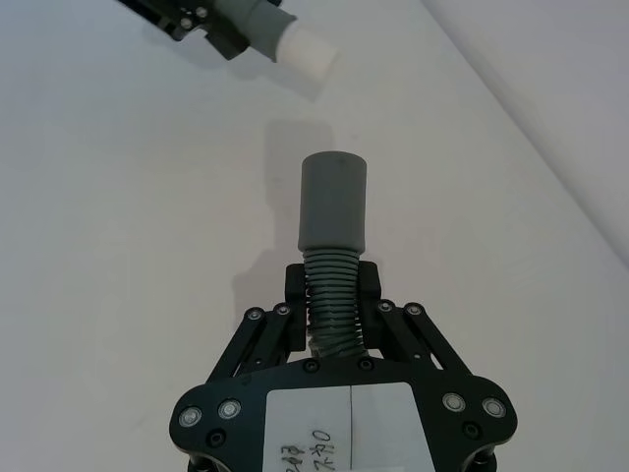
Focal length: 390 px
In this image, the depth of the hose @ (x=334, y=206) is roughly 16.2 cm.
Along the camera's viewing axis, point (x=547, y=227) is 29.6 cm out.
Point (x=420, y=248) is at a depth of 27.6 cm.
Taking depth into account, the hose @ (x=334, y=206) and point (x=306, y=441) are 9.3 cm apart.
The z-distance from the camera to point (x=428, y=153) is 30.2 cm.
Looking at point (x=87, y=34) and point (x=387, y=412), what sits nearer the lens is point (x=387, y=412).
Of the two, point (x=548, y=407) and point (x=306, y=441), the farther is point (x=548, y=407).
